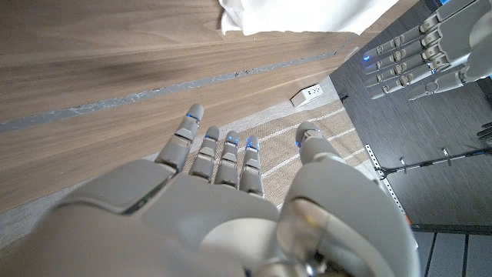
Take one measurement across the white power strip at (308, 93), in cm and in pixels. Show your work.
Real size ≈ 16.0 cm
Edge pixels: (292, 102), (321, 87)
Apparent size = √((321 - 292)² + (102 - 87)²) = 33 px
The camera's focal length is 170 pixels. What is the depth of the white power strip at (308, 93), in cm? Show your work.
Depth = focal length · real size / apparent size = 170 · 16.0 / 33 = 82.4 cm
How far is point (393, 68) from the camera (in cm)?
32.8
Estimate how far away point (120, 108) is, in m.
0.236
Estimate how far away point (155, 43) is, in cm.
17.8
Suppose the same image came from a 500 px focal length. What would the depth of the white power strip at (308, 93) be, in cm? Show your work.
Depth = focal length · real size / apparent size = 500 · 16.0 / 33 = 242.4 cm
